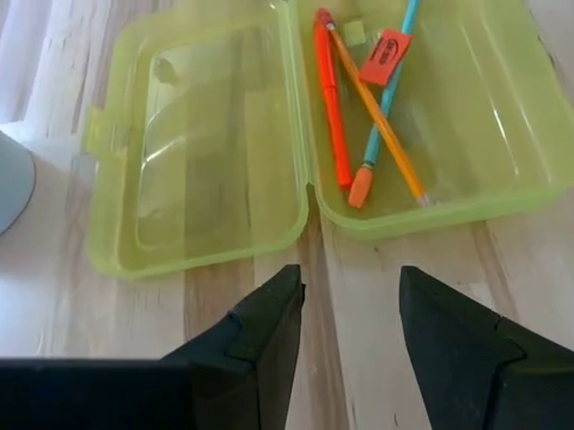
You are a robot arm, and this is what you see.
(1) From the orange eraser near (389,51), in which camera directions and by how much does the orange pencil near (416,183) lie? Left/right, up/down, forward/back please. (in cm)
Solution: right 0.9 centimeters, down 9.5 centimeters and back 3.9 centimeters
(2) Is the orange eraser wider than 4.8 centimeters in width?
Solution: no
